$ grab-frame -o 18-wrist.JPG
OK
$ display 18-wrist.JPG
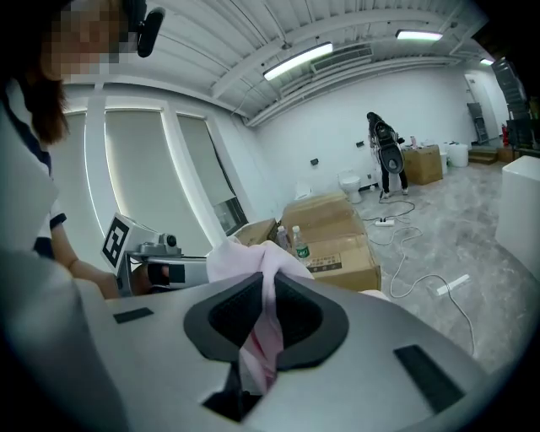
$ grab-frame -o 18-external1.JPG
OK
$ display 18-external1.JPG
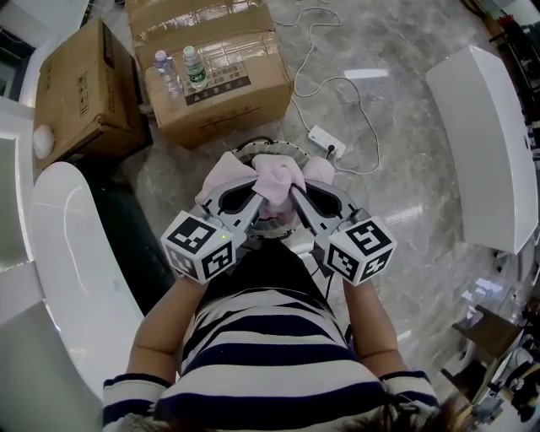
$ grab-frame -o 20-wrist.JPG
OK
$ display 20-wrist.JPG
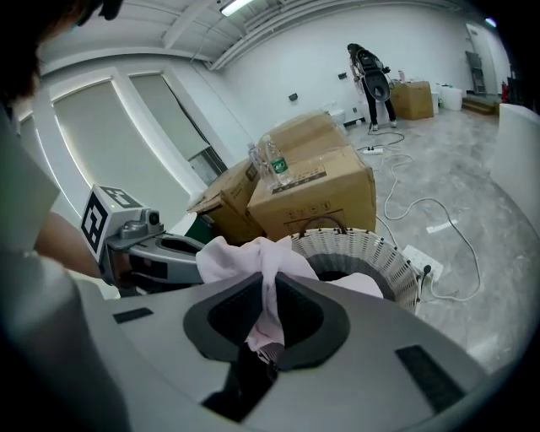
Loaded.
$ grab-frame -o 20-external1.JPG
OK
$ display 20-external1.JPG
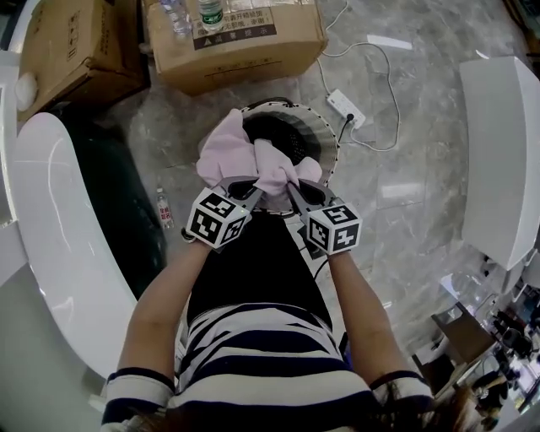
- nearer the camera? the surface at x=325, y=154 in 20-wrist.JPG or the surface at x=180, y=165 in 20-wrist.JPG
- The surface at x=325, y=154 in 20-wrist.JPG.
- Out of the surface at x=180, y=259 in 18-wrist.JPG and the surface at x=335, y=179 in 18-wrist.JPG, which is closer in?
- The surface at x=180, y=259 in 18-wrist.JPG.
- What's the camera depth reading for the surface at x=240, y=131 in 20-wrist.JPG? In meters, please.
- 2.2 m.
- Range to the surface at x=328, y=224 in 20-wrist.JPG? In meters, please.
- 0.6 m.
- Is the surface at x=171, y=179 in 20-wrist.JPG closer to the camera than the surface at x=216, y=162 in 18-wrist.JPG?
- Yes.
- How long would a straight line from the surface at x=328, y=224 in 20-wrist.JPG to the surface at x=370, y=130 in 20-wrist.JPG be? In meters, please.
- 2.2 m.
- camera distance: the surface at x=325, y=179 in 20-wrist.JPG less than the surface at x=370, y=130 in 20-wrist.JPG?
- Yes.
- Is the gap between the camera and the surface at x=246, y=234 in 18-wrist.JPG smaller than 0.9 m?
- No.
